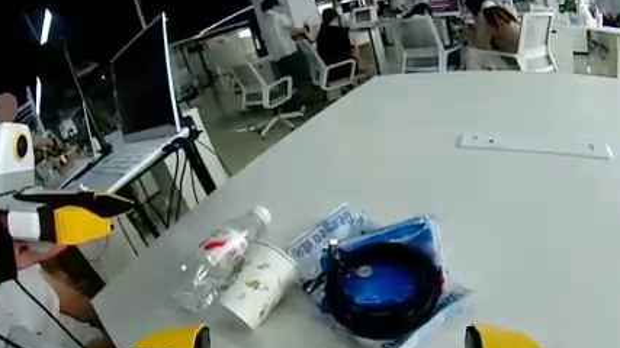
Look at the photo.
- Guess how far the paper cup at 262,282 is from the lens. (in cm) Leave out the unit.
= 28.7
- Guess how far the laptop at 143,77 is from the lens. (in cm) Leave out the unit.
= 53.8
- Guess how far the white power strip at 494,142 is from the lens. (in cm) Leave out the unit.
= 48.3
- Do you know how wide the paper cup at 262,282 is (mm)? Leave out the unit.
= 53
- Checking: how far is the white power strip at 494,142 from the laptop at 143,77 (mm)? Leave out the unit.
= 714
